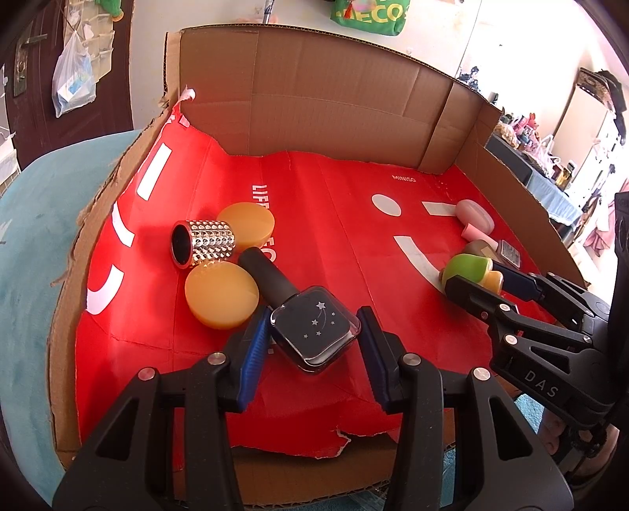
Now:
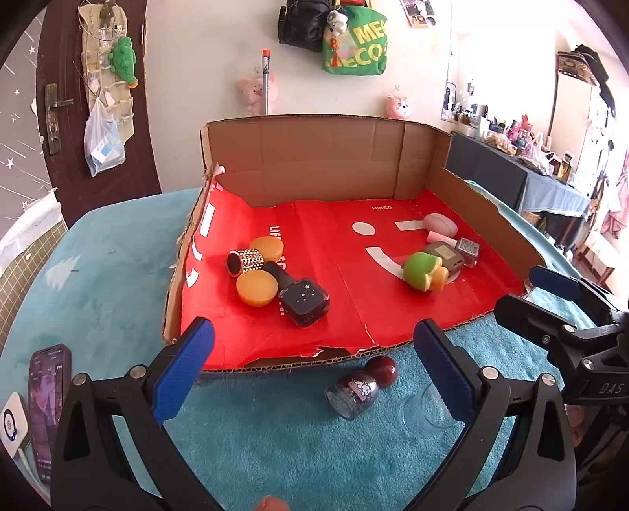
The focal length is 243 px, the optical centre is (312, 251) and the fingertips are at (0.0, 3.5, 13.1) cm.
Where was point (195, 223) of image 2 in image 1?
[123, 178]
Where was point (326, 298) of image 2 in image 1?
[355, 332]
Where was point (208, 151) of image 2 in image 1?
[175, 67]
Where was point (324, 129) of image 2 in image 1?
[352, 60]
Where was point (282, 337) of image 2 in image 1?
[272, 395]
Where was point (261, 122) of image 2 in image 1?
[263, 32]
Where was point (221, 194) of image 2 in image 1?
[184, 132]
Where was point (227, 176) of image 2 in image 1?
[198, 106]
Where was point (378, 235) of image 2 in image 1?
[405, 218]
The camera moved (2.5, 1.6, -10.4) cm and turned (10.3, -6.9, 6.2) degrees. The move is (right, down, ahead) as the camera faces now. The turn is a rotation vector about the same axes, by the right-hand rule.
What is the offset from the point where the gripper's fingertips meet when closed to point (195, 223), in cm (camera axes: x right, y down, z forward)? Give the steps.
Same point in image 1: (123, 178)
Lens distortion: too large to triangulate
Estimated depth ≈ 21.4 cm
Right of the camera ≈ -11.3 cm
Down from the camera ≈ -2.6 cm
From the fingertips = (right, down, depth) − fingertips = (-11.3, -2.6, 21.4) − (0.0, 3.5, 13.1) = (-11.3, -6.1, 8.3) cm
If I closed now, would that point be between the fingertips? no
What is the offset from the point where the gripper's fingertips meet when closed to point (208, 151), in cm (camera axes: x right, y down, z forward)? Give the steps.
Same point in image 1: (175, 67)
Lens distortion: too large to triangulate
Estimated depth ≈ 27.7 cm
Right of the camera ≈ -13.5 cm
Down from the camera ≈ -12.9 cm
From the fingertips = (right, down, depth) − fingertips = (-13.5, -12.9, 27.7) − (0.0, 3.5, 13.1) = (-13.5, -16.4, 14.6) cm
If I closed now, would that point be between the fingertips? no
